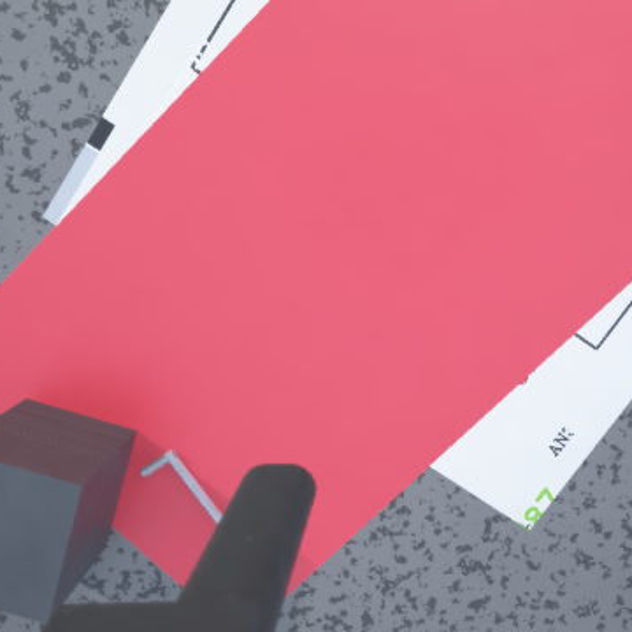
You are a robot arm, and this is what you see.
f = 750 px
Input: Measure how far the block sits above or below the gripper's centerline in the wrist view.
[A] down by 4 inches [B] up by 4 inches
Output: [A] down by 4 inches
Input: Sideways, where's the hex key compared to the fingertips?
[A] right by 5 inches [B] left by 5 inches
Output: [B] left by 5 inches
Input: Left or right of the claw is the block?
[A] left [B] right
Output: [A] left
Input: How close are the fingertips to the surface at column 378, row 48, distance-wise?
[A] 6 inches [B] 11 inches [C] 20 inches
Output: [B] 11 inches
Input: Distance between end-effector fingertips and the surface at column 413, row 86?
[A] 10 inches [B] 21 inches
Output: [A] 10 inches
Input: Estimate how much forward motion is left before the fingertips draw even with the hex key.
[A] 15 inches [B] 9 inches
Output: [B] 9 inches
